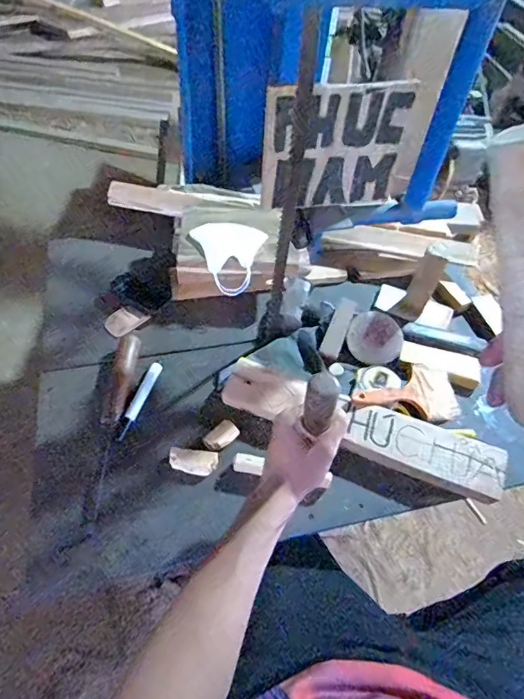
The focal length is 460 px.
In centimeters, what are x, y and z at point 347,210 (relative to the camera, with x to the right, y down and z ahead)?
(11.5, -18.8, 62.4)

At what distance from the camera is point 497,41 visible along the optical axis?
65.99 inches

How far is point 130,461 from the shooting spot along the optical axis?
24.71 inches

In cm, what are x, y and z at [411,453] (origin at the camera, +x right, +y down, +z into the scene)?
(20.4, 14.1, 63.0)

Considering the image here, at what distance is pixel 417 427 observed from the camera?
2.106 feet

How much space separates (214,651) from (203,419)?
0.319 m

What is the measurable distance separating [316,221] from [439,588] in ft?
3.677

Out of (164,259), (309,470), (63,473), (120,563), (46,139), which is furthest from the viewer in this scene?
(46,139)

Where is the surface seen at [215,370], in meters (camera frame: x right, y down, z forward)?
(-0.074, 0.033, 0.740)

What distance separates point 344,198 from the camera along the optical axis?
61.3 cm

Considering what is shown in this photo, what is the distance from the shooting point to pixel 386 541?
1.310 metres

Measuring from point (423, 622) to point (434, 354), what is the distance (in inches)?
16.27

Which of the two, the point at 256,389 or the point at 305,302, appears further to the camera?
the point at 305,302

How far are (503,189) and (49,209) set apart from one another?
93.22 inches

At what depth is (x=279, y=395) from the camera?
666 millimetres

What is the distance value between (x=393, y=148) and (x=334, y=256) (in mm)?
322

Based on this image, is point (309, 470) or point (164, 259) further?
point (164, 259)

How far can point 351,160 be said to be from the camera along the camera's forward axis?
579mm

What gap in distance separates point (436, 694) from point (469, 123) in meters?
1.733

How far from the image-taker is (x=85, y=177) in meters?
2.365

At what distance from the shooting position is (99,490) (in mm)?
601

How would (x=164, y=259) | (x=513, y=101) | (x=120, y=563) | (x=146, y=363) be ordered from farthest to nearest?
(x=513, y=101) > (x=164, y=259) > (x=146, y=363) > (x=120, y=563)

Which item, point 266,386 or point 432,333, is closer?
point 266,386
